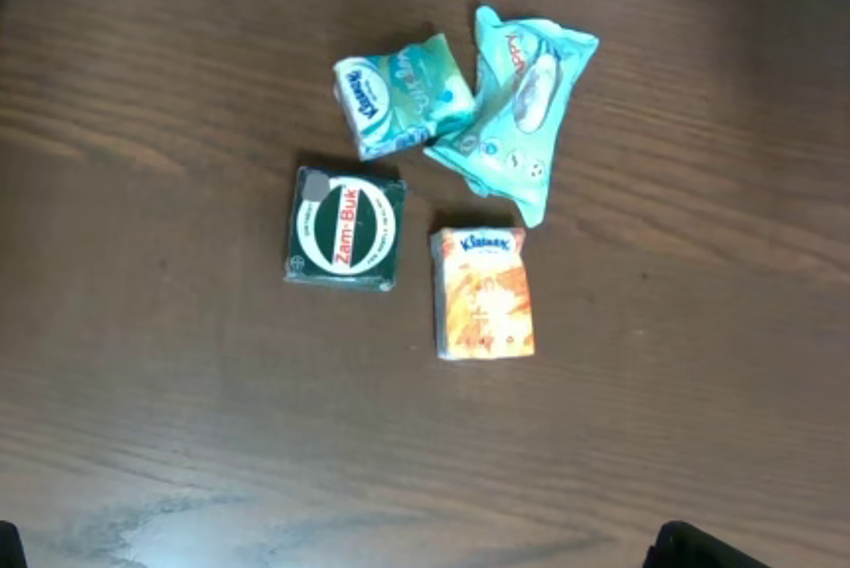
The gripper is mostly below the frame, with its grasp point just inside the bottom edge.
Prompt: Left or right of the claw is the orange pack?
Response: The answer is right.

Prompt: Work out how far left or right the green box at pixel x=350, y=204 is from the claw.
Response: 1.1 cm to the right, more or less.

